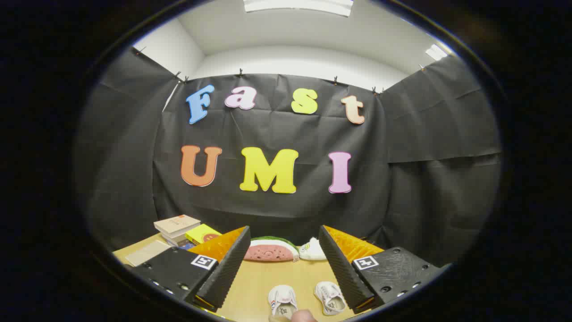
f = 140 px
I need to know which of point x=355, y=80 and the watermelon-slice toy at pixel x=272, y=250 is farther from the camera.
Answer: Point x=355, y=80 is deeper.
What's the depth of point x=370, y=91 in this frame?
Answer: 98.2 cm or so.
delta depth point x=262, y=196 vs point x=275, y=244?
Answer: 30.1 cm more distance.
